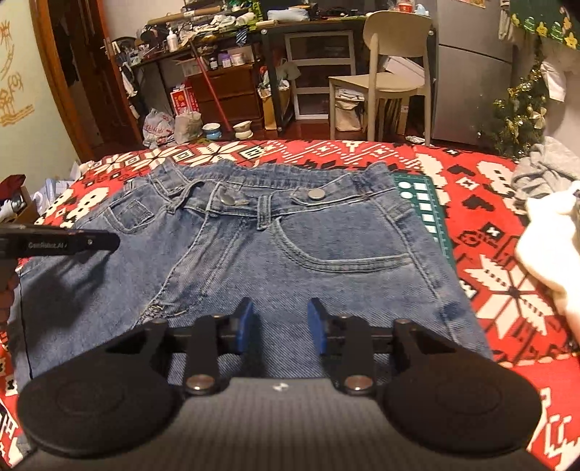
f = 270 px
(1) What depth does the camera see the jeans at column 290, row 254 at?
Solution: ~21.0cm.
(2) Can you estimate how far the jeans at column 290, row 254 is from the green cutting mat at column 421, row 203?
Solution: ~15.1cm.
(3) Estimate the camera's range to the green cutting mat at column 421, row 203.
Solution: ~25.0cm.
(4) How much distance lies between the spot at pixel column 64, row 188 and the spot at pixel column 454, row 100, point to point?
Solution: ~227.3cm.
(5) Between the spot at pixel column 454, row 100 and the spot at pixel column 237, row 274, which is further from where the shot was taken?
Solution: The spot at pixel column 454, row 100.
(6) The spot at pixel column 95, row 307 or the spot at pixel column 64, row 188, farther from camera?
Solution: The spot at pixel column 64, row 188.
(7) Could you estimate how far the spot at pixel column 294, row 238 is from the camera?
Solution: ~22.2cm.
